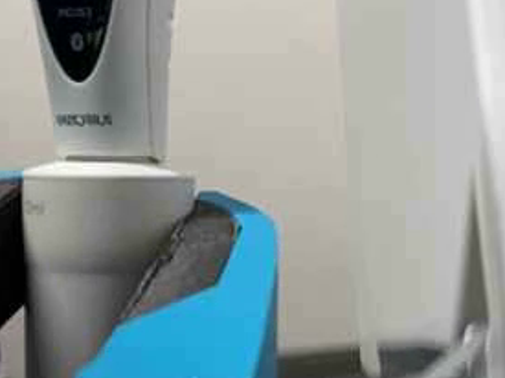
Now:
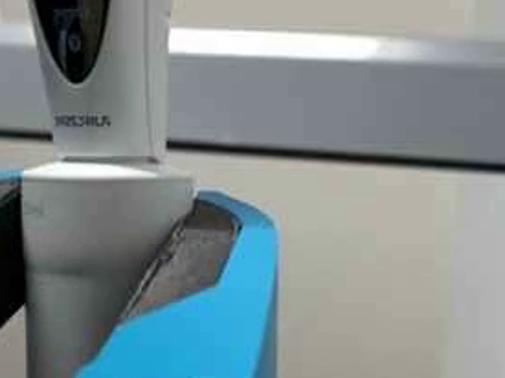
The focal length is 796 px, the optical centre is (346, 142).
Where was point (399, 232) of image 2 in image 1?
[282, 102]
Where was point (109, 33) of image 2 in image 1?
moved
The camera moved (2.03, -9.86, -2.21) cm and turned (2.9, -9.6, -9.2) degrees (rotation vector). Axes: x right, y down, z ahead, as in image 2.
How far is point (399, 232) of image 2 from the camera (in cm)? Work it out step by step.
Same point in image 1: (282, 102)
Lens distortion: small
Without the rotation = (282, 102) rotated by (-2.9, 9.6, 9.2) degrees = (419, 143)
Parallax in y = 143 - 232 = -89 px
Pixels from centre = 143 - 142 = 1 px
Depth = (focal length · move down - pixels from centre · move ahead) / parallax = (796 · (-9.86) - 1 · (-2.21)) / (-89) = (-7848.56 - (-2.21)) / (-89) = -7846.35 / (-89) = 88.2 cm
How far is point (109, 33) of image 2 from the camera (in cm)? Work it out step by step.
Same point in image 1: it moved, so can't triangulate
Depth ≈ 12.2 cm
